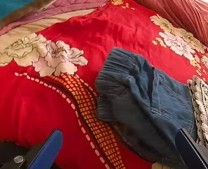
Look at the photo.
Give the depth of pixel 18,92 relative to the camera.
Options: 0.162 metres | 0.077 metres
0.162 metres
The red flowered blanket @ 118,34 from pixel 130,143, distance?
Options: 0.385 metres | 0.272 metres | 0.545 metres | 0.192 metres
0.272 metres
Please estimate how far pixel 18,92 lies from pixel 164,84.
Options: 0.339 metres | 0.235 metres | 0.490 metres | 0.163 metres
0.235 metres
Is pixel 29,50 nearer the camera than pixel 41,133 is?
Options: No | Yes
No
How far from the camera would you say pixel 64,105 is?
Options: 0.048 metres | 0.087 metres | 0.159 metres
0.159 metres
